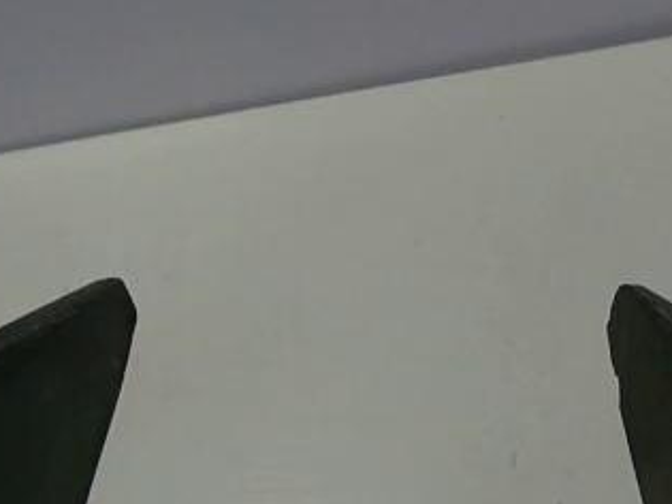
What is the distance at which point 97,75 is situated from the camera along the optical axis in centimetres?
65.0

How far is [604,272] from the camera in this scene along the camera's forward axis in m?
0.505

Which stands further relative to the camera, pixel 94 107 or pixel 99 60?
pixel 94 107

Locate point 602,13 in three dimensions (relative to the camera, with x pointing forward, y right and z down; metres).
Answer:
(0.577, 0.190, -0.170)

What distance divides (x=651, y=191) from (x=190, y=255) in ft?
1.046

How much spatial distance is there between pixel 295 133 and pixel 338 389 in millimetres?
211

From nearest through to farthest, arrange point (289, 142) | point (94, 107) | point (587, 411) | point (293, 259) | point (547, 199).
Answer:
point (587, 411) < point (547, 199) < point (293, 259) < point (289, 142) < point (94, 107)

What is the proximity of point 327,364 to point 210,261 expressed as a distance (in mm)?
125

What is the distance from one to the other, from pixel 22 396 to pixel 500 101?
20.61 inches

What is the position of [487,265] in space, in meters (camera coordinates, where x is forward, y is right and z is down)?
(0.532, 0.097, 0.009)

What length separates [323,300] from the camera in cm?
55.7

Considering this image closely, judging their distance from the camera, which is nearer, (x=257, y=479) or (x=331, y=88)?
(x=257, y=479)

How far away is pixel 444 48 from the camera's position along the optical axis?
0.612 metres

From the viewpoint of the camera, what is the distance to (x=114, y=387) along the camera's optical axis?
0.148 meters

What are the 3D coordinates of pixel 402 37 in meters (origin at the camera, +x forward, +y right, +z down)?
(0.605, 0.049, -0.157)

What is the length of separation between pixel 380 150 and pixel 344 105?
55 millimetres

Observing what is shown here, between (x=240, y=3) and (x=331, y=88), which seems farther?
(x=331, y=88)

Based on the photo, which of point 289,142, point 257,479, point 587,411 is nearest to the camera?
point 587,411

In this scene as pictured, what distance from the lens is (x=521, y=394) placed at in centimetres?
48.4

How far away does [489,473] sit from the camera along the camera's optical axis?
468 mm

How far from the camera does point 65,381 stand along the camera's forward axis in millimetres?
126

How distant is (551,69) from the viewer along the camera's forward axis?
0.595 metres

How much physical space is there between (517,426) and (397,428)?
0.070 m
